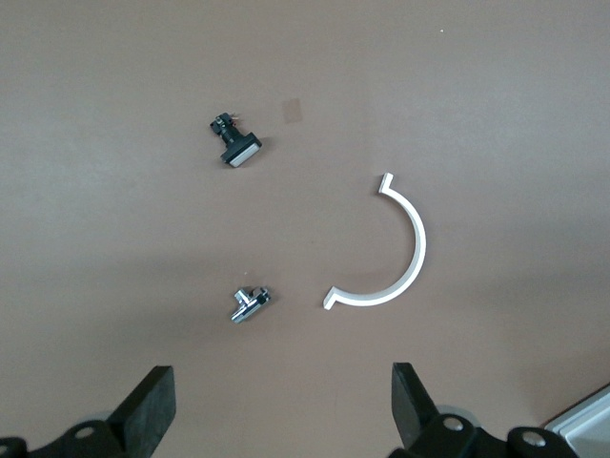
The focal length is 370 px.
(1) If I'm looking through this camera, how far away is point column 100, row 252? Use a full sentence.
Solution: In this image, the depth of point column 100, row 252 is roughly 50.0 cm.
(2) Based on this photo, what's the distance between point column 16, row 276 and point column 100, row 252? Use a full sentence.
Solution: A string stretched from point column 16, row 276 to point column 100, row 252 would measure 12.4 cm.
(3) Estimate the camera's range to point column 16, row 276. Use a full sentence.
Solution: Measured from the camera, point column 16, row 276 is 50.4 cm away.
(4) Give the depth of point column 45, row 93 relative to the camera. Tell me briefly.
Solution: The depth of point column 45, row 93 is 47.6 cm.
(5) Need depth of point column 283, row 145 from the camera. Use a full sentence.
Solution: The image puts point column 283, row 145 at a depth of 48.1 cm.
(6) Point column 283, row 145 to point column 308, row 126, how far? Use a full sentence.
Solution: Point column 283, row 145 and point column 308, row 126 sit about 4.0 cm from each other.
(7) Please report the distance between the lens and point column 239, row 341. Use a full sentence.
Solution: The range from the camera to point column 239, row 341 is 51.3 cm.
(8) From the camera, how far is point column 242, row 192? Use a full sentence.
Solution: Seen from the camera, point column 242, row 192 lies at a depth of 48.9 cm.
